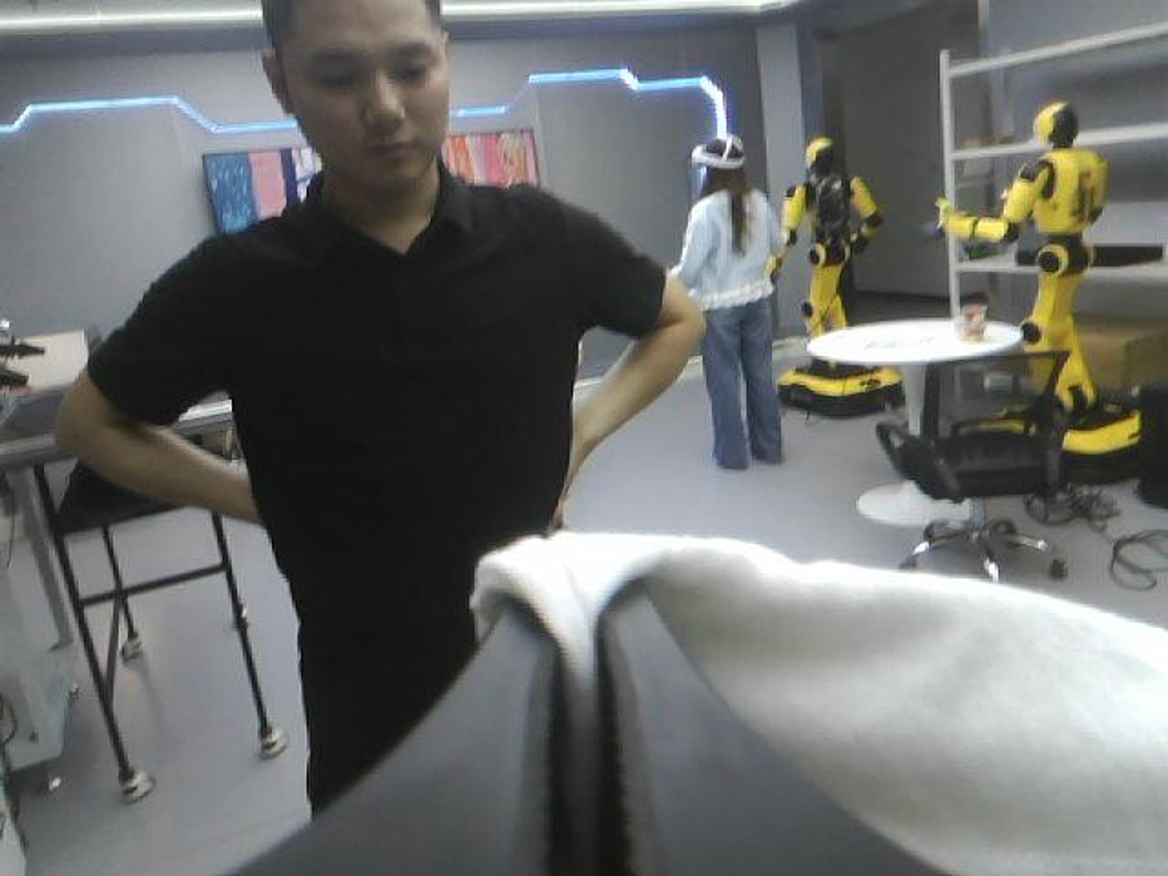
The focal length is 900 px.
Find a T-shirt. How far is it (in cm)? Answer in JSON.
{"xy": [395, 382], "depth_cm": 92.9}
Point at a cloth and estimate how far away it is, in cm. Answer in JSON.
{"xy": [723, 278], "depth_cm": 382.0}
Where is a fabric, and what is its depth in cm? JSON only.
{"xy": [736, 345], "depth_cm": 394.2}
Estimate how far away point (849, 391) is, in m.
4.45
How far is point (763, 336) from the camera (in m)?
3.95
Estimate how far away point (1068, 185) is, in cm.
314.1
